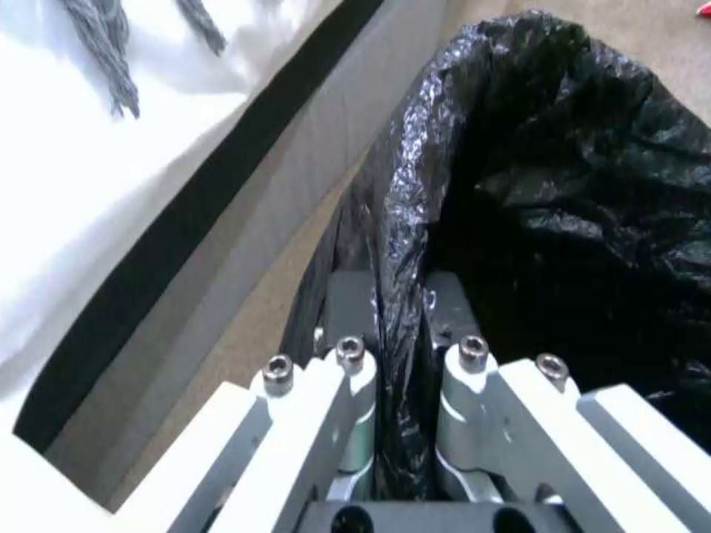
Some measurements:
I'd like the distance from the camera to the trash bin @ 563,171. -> 175 mm
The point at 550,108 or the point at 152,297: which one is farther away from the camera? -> the point at 152,297
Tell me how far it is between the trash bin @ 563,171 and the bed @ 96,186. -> 292 mm
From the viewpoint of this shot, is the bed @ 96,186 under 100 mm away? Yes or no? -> no
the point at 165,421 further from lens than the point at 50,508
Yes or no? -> yes
